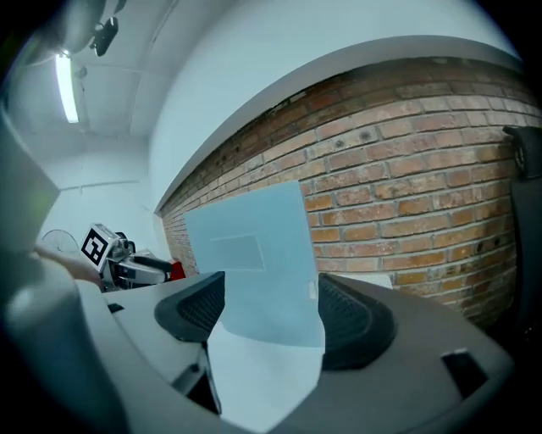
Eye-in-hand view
In this image, the depth of the surface at column 262, row 154 is roughly 53 cm.
Between the surface at column 386, row 211 and the surface at column 216, row 102, the distance is 80 cm.
Of the surface at column 386, row 211 and the surface at column 253, row 141, the more remote from the camera is the surface at column 253, row 141.
Measured from the camera, the surface at column 340, row 283 is 6 cm away.
